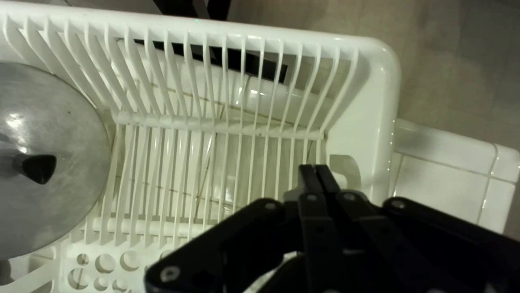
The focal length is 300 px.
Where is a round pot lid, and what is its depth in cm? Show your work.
Location: (49, 122)
Edge pixels: (55, 76), (55, 241)
Span in pixels = 241 - 76 = 165 px
True span ≈ 14.7 cm
Depth = focal length * true span / span in pixels = 300 * 14.7 / 165 = 26.7 cm
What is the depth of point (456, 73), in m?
1.435
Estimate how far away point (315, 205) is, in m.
0.121
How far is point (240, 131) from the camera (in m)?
0.337
